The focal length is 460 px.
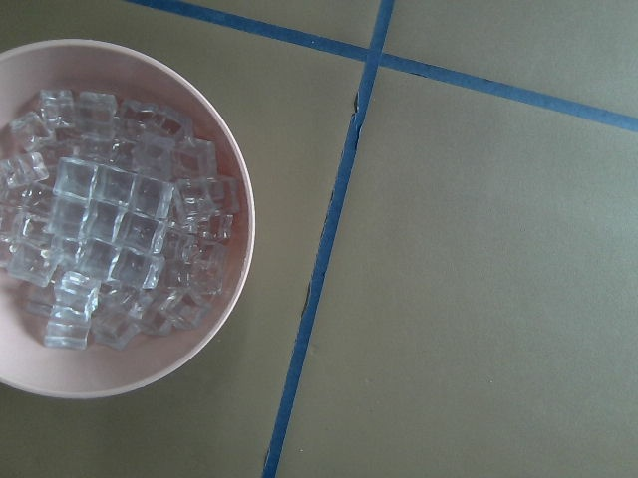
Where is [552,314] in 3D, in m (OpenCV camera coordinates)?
(0.181, 0.060, 0.359)

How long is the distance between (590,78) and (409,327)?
0.236 metres

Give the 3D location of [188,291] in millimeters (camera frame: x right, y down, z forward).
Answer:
(-87, 36, 306)

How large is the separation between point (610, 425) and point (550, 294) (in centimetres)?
11.7

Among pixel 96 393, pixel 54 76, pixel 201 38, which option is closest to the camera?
pixel 96 393

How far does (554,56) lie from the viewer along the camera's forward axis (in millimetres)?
350

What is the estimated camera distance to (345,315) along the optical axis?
1.167 feet

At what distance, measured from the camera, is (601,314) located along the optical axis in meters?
0.359

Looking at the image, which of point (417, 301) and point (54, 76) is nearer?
point (54, 76)

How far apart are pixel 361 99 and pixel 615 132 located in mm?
198

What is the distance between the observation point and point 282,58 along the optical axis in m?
0.348

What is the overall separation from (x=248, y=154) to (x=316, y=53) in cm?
9.2

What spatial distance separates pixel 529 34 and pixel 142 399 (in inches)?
16.07

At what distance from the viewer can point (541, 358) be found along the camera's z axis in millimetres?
360

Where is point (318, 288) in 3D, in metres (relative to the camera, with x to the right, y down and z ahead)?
(-0.001, 0.039, 0.355)

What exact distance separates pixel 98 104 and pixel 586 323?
39.0 cm

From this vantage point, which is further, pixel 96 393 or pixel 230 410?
pixel 230 410

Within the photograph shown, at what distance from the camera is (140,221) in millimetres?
298

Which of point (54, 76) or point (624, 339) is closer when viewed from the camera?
point (54, 76)

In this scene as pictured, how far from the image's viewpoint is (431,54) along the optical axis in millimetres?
349

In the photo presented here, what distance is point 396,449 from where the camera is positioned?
361 mm

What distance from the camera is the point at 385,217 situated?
1.160 ft

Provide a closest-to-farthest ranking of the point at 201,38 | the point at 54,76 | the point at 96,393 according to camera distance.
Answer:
the point at 96,393
the point at 54,76
the point at 201,38
